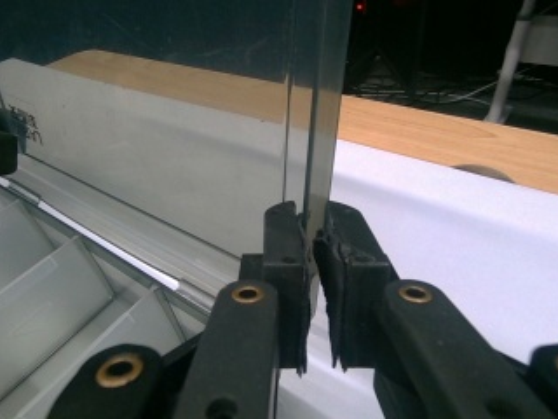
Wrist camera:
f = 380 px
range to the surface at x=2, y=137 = 18.3 cm
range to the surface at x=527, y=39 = 121.8 cm
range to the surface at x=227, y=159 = 11.2 cm
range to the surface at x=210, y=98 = 10.7 cm
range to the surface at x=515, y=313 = 15.4 cm
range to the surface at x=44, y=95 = 17.0 cm
